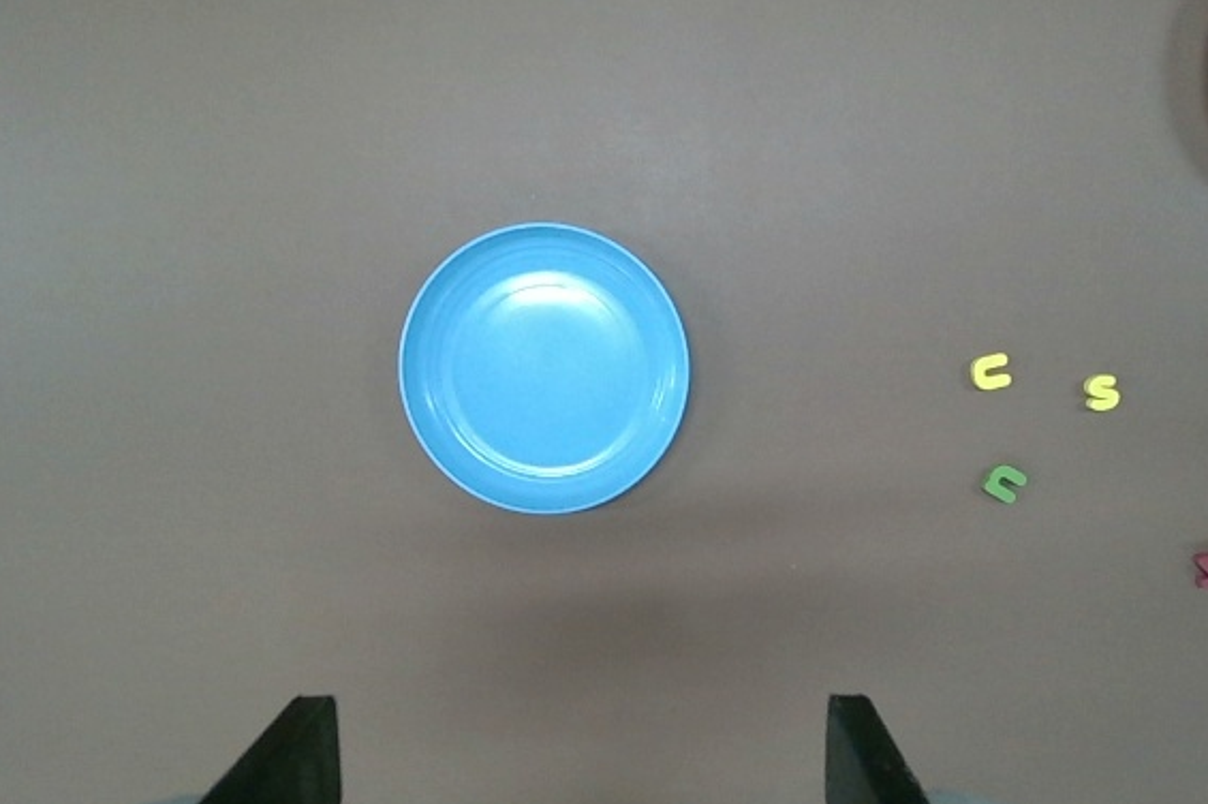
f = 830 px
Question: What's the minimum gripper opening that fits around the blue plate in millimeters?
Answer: 195 mm

